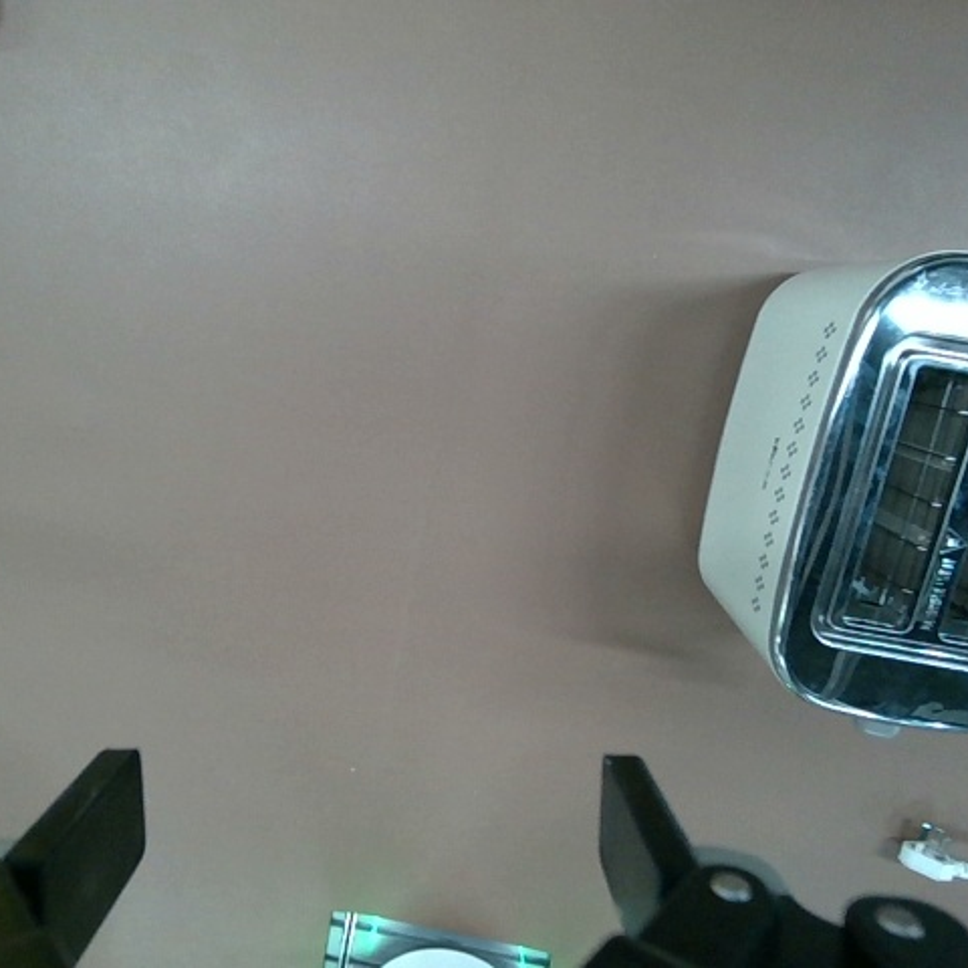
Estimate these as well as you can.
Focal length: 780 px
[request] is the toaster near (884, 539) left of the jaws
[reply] No.
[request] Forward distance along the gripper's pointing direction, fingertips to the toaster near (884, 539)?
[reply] 26.3 cm.
